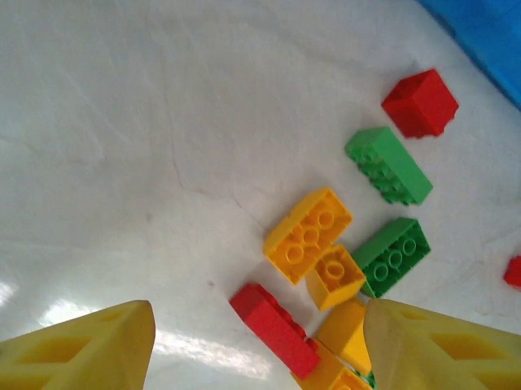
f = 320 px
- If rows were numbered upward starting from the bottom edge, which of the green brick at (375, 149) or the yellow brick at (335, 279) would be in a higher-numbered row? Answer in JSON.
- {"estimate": "the green brick"}
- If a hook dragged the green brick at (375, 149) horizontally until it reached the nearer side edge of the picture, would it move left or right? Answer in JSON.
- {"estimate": "right"}
